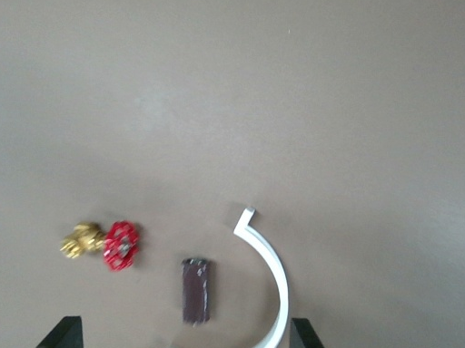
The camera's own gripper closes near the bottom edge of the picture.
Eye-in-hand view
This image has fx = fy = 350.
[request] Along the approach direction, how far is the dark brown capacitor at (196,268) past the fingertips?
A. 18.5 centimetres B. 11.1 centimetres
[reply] A
